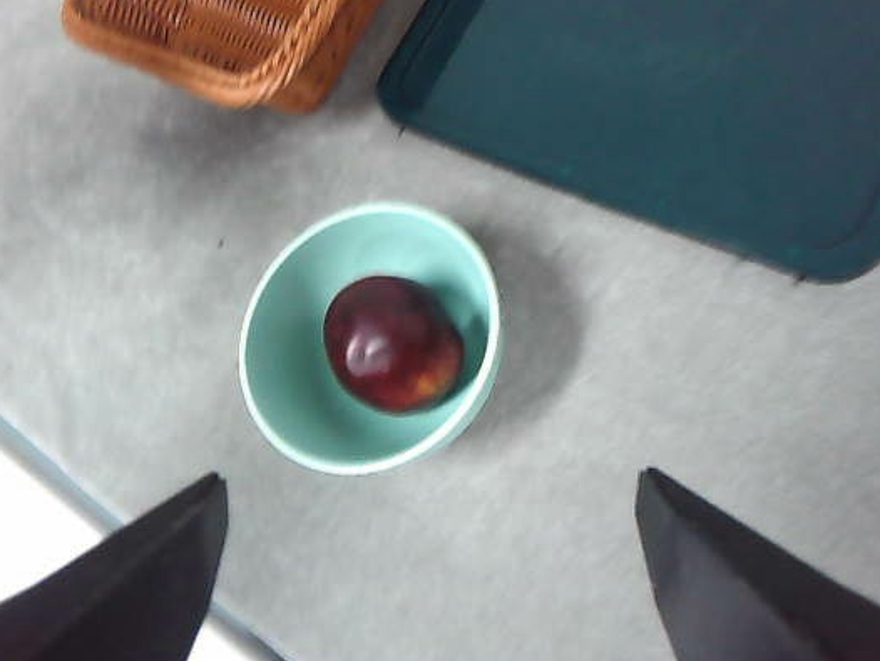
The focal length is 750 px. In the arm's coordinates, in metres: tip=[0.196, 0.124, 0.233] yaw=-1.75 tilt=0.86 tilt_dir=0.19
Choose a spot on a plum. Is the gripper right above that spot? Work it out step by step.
Plum: pixel (393, 343)
Where the gripper would land: (633, 589)
Error right in the image ~ -0.080 m
Error up in the image ~ 0.092 m
Image right, in the arm's axes = (cos(yaw), sin(yaw)) = (cos(-1.75), sin(-1.75)) = (-0.178, -0.984)
Image up, in the arm's axes = (-sin(yaw), cos(yaw)) = (0.984, -0.178)
Move = error right * image right + error up * image up = -0.080 * (-0.178, -0.984) + 0.092 * (0.984, -0.178) = (0.105, 0.062) m
Target = tip + move = (0.196, 0.124) + (0.105, 0.062) = (0.301, 0.186) m
Length of the move = sqrt(0.105**2 + 0.062**2) = 0.122 m
Lined up (within 0.02 m)? 0.122 >= 0.02, so no
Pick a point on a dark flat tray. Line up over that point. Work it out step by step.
Dark flat tray: pixel (686, 82)
Where the gripper would land: (633, 589)
Error right in the image ~ 0.048 m
Error up in the image ~ 0.226 m
Image right, in the arm's axes = (cos(yaw), sin(yaw)) = (cos(-1.75), sin(-1.75)) = (-0.178, -0.984)
Image up, in the arm's axes = (-sin(yaw), cos(yaw)) = (0.984, -0.178)
Move = error right * image right + error up * image up = 0.048 * (-0.178, -0.984) + 0.226 * (0.984, -0.178) = (0.214, -0.087) m
Target = tip + move = (0.196, 0.124) + (0.214, -0.087) = (0.410, 0.037) m
Length of the move = sqrt(0.214**2 + (-0.087)**2) = 0.231 m
Lined up before moving (within 0.02 m)? 0.231 >= 0.02, so no
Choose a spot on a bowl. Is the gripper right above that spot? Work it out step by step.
Bowl: pixel (280, 353)
Where the gripper would land: (633, 589)
Error right in the image ~ -0.147 m
Error up in the image ~ 0.103 m
Image right, in the arm's axes = (cos(yaw), sin(yaw)) = (cos(-1.75), sin(-1.75)) = (-0.178, -0.984)
Image up, in the arm's axes = (-sin(yaw), cos(yaw)) = (0.984, -0.178)
Move = error right * image right + error up * image up = -0.147 * (-0.178, -0.984) + 0.103 * (0.984, -0.178) = (0.128, 0.126) m
Target = tip + move = (0.196, 0.124) + (0.128, 0.126) = (0.324, 0.250) m
Length of the move = sqrt(0.128**2 + 0.126**2) = 0.180 m
Lined up (within 0.02 m)? 0.180 >= 0.02, so no
